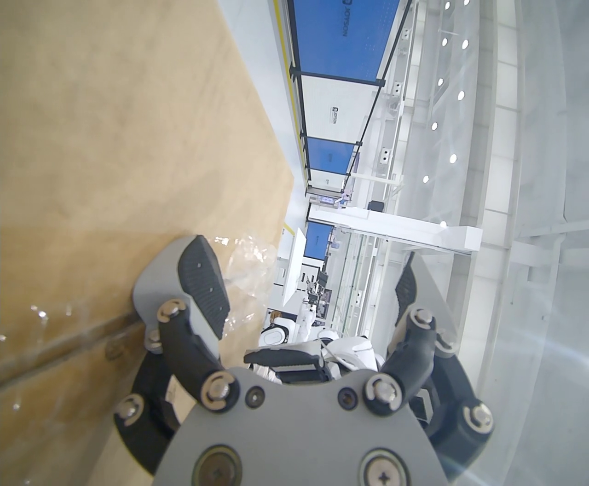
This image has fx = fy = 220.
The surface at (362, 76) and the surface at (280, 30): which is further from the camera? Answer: the surface at (362, 76)
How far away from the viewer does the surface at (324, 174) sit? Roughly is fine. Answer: 562 centimeters
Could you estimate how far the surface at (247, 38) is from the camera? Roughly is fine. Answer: 153 centimeters
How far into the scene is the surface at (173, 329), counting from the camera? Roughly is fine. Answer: 7 centimeters
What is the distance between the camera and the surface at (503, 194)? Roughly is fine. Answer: 554 centimeters
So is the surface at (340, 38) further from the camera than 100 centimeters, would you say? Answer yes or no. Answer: yes
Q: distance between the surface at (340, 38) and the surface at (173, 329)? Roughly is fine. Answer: 290 centimeters
